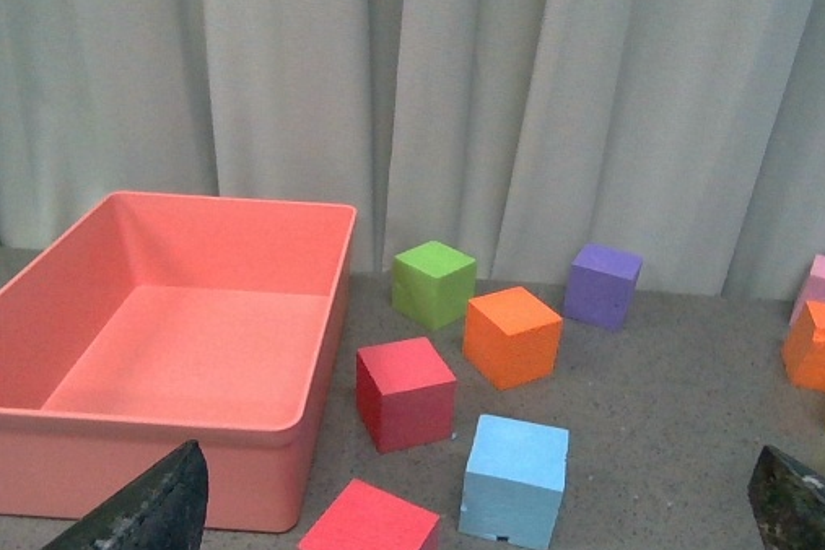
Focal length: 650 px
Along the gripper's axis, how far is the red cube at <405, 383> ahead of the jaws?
around 12.6 inches
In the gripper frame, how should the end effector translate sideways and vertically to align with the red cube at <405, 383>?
left: 0.6 inches, down: 7.6 inches
